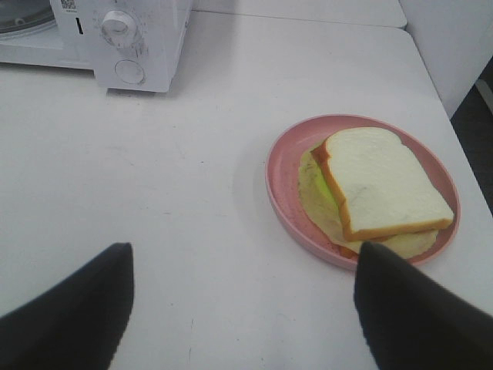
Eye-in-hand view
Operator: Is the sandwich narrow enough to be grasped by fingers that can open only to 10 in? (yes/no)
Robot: Yes
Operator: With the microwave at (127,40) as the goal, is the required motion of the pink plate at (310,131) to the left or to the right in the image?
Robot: Left
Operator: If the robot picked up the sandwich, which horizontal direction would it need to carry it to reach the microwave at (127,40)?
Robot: Left
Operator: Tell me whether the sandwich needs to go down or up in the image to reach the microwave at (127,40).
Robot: Up
